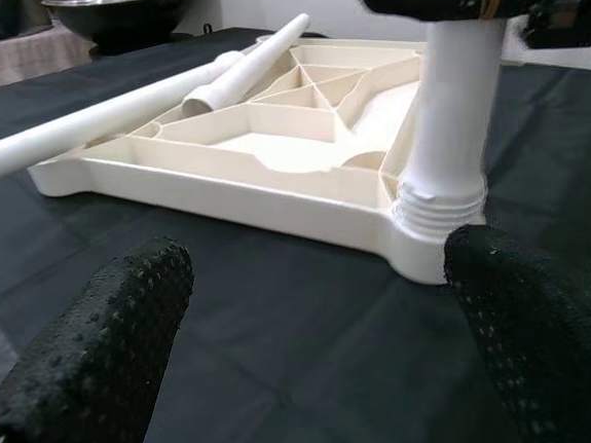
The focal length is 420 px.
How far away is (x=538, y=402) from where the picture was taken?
69 mm

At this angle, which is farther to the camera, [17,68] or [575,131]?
[17,68]

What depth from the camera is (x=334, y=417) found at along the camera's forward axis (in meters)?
0.181

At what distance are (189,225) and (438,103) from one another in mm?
191

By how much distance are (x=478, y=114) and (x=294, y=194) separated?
0.384ft

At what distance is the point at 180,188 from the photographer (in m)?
0.301

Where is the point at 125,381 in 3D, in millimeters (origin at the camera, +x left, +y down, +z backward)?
(27, 25, -66)

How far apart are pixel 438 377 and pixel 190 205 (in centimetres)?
19.8

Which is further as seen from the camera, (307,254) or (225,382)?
(307,254)

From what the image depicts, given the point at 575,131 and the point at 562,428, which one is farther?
the point at 575,131

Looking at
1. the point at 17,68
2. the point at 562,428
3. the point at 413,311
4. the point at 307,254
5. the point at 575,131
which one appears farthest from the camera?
the point at 17,68

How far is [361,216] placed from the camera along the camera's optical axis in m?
0.255

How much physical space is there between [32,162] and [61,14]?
2.431ft

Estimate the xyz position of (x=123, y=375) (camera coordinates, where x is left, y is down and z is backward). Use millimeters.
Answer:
(27, 24, -65)

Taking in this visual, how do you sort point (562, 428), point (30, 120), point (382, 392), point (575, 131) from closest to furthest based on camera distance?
point (562, 428) < point (382, 392) < point (575, 131) < point (30, 120)

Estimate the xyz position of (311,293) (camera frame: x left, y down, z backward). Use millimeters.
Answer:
(-10, 42, -244)

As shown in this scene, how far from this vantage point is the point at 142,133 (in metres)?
0.365

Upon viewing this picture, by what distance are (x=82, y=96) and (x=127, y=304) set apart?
1.981ft

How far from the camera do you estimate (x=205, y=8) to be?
1.015 metres

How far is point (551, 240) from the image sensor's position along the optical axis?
278 millimetres

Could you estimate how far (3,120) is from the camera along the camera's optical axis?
51.0 centimetres

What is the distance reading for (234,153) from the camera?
0.320 m

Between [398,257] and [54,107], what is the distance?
1.661 ft
